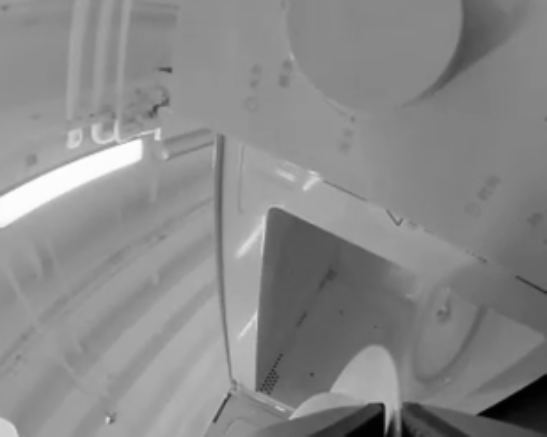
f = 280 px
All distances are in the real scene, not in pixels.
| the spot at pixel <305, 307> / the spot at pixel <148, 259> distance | 154.3 inches |
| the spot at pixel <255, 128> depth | 4.0 inches |
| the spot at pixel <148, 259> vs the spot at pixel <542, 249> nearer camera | the spot at pixel <542, 249> |
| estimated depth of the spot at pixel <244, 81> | 3.6 inches |
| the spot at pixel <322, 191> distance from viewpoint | 5.2 inches |
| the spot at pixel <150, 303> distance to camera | 167.0 inches |
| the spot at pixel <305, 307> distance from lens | 17.0 inches |
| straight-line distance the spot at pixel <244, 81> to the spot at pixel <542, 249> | 4.4 inches |
